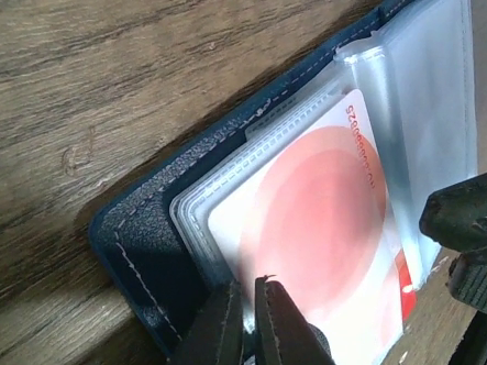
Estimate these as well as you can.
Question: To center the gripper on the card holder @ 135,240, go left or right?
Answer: left

